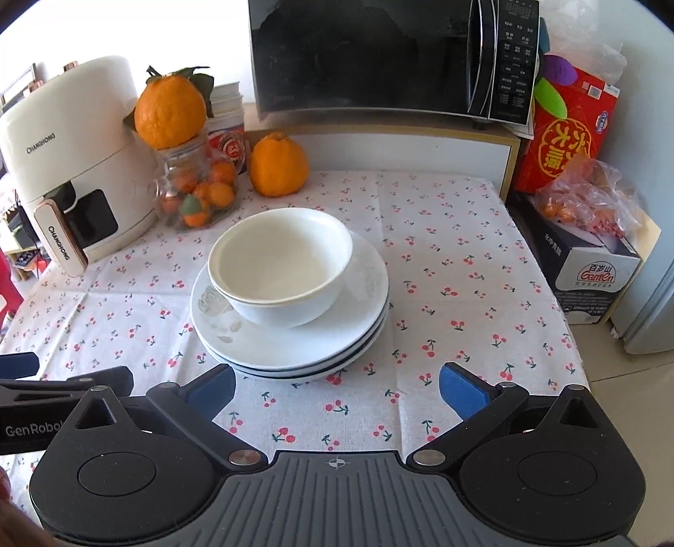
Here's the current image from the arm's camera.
Give me the depth of the surface at [487, 167]. (in cm) approx. 52.2 centimetres
How far back from the lens is the surface at [343, 78]? (in cm) approx. 39.9 centimetres
Need depth of the surface at [194, 199] from the camera. (in cm) approx. 38.6 centimetres
Estimate, in the real 3D scene, the distance from the surface at [217, 53] to the surface at [343, 78]. (in cm) approx. 24.5 centimetres
